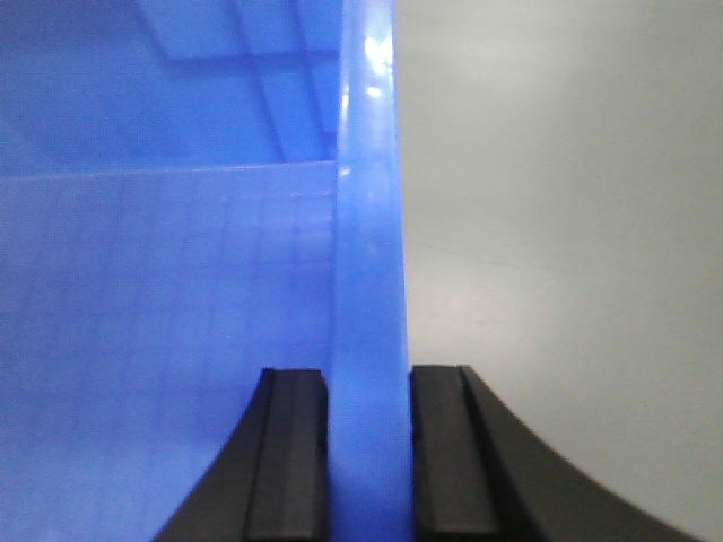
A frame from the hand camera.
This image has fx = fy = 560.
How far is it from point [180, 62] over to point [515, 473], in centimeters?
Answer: Approximately 24.5 cm
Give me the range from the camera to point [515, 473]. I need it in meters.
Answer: Approximately 0.078 m
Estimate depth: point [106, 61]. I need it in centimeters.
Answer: Approximately 26.0 cm
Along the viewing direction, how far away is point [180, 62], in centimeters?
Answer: Approximately 26.3 cm
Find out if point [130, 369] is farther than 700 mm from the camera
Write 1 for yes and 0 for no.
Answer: 0
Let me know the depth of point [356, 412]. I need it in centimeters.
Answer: Approximately 10.2 cm
